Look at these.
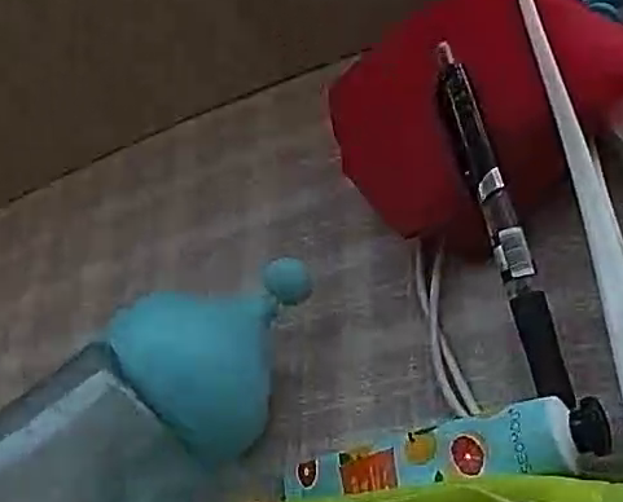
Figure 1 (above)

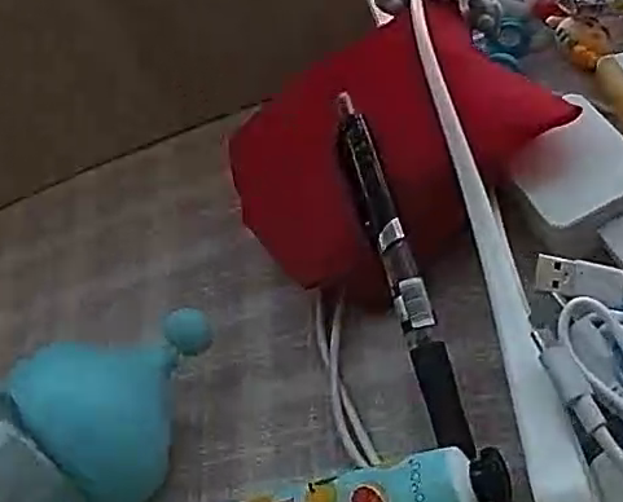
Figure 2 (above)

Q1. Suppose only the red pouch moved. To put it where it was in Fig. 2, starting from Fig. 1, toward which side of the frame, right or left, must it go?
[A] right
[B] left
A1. [B] left

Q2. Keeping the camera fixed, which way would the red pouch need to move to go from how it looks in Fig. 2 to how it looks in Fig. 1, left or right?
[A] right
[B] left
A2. [A] right

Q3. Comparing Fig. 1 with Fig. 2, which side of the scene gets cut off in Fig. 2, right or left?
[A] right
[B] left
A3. [B] left

